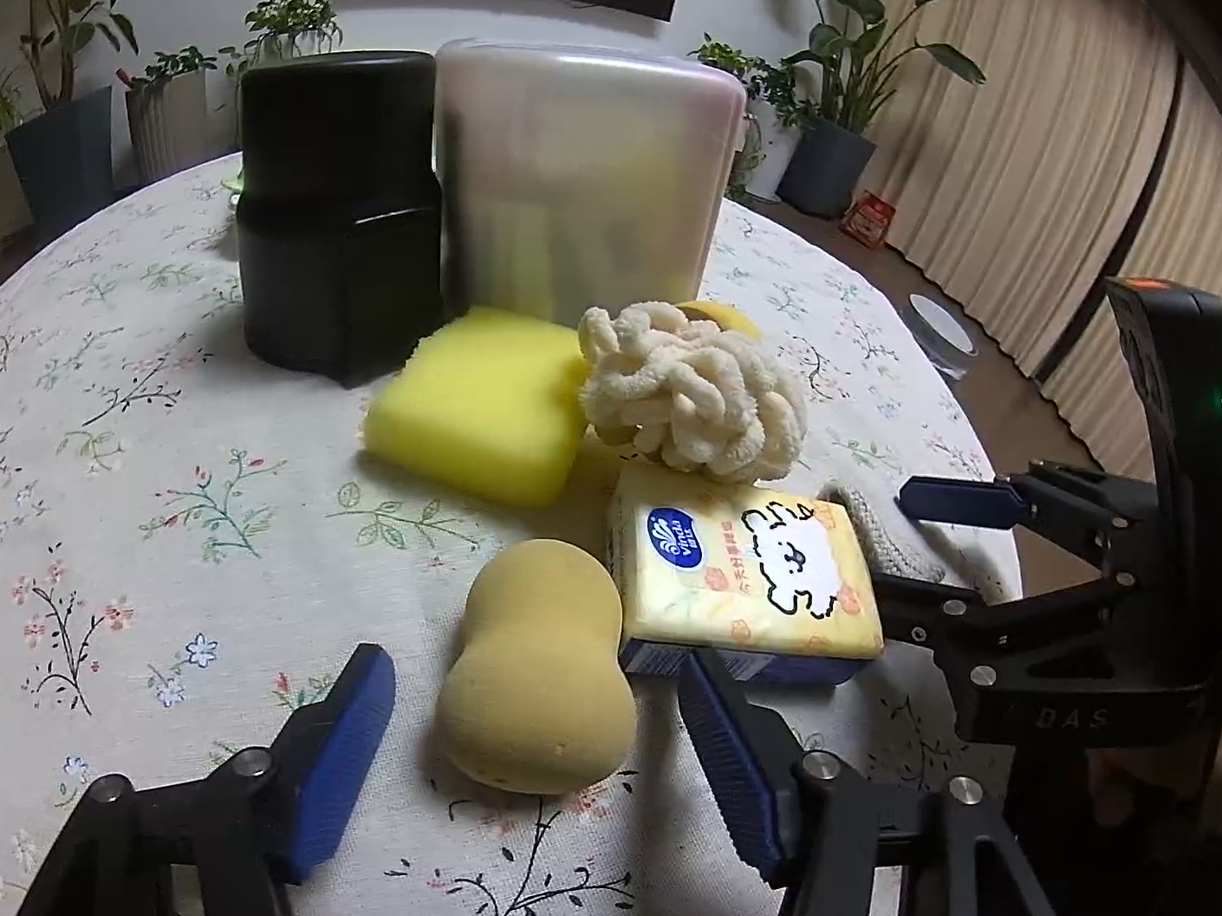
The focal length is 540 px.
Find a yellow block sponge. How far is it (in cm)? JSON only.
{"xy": [478, 426], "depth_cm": 14.0}
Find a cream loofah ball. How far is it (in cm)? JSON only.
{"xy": [695, 400], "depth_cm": 11.2}
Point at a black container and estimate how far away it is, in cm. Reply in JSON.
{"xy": [340, 210], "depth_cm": 14.0}
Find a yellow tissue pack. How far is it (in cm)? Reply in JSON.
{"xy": [747, 574], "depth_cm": 12.2}
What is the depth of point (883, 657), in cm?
14.1
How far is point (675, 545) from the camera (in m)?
0.12
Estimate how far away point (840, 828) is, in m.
0.06
